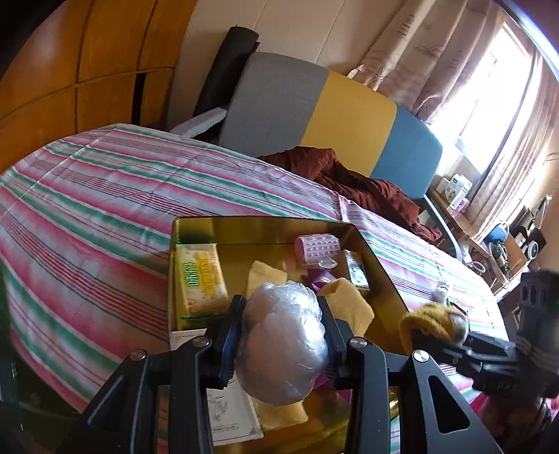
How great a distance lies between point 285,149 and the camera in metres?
0.94

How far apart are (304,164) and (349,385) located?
23.57 inches

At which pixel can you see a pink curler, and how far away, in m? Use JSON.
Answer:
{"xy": [316, 249], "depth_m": 0.303}

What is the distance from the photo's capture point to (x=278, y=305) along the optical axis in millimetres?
95

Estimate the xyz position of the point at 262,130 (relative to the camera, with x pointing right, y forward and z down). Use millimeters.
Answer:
(-73, 890, -530)

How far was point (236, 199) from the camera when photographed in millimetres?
375

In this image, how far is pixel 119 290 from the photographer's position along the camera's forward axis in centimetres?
19.6

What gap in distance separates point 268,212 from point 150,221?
201mm

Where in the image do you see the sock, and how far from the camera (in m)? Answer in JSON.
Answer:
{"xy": [431, 323], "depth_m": 0.135}

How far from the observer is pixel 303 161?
0.59 meters

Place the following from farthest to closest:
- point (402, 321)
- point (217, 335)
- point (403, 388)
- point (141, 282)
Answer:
1. point (141, 282)
2. point (402, 321)
3. point (217, 335)
4. point (403, 388)

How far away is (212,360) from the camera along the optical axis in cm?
7.1

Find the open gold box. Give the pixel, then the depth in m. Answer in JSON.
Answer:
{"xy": [266, 222], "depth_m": 0.289}

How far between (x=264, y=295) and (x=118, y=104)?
1.10 m

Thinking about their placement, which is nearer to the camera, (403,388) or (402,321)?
(403,388)

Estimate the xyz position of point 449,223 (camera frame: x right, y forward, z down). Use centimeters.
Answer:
(99.5, 94.8, -12.4)

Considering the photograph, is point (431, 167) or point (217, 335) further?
point (431, 167)

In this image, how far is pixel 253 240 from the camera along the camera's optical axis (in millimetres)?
306

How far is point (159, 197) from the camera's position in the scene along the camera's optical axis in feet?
1.04

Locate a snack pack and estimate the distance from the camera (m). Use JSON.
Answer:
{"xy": [201, 278], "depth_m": 0.225}

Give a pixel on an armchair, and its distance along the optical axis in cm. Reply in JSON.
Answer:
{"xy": [314, 104], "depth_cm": 80.8}

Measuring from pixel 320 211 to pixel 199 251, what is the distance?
270mm
